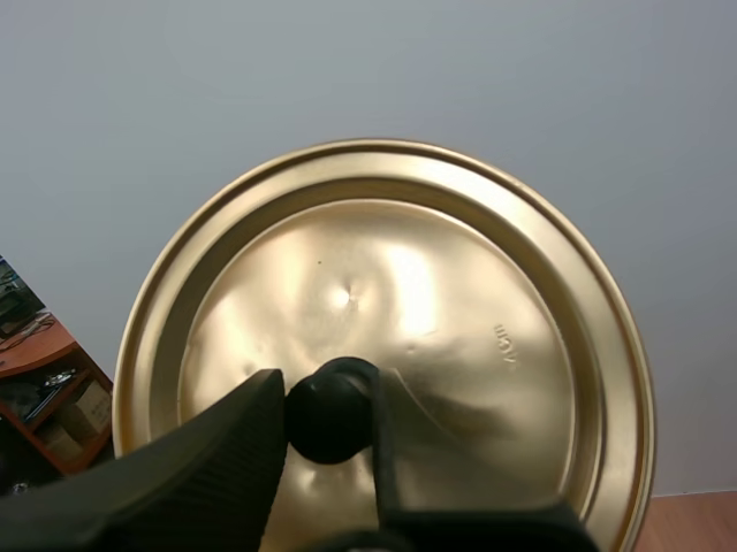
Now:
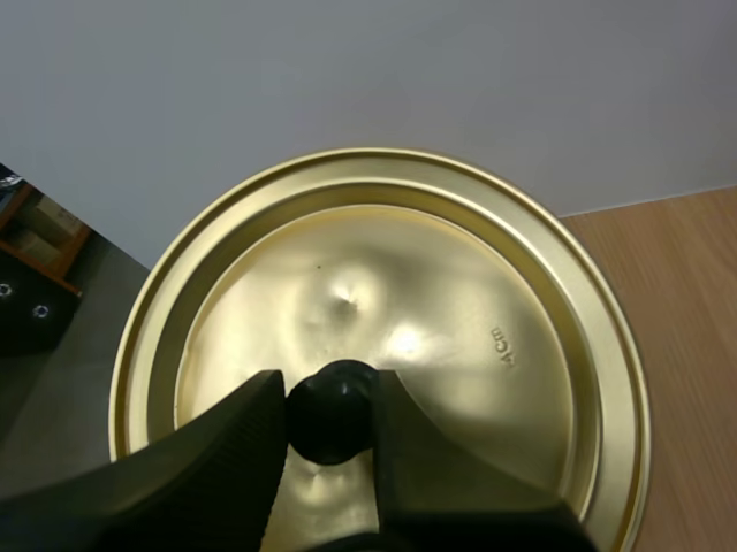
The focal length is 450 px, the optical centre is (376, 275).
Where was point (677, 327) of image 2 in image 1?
out of view
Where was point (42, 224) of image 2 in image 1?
[73, 420]
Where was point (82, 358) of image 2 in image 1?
out of view
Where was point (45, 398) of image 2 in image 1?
out of view
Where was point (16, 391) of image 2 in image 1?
out of view
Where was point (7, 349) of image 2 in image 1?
out of view
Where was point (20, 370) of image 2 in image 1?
out of view
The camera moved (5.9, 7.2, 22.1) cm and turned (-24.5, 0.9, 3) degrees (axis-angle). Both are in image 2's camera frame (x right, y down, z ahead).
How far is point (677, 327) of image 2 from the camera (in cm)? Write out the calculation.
Same point in image 1: out of view, so can't triangulate
Depth by eye ≈ 31.0 cm
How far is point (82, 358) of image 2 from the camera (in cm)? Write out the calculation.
Same point in image 1: out of view, so can't triangulate
Depth by eye ≈ 174.2 cm
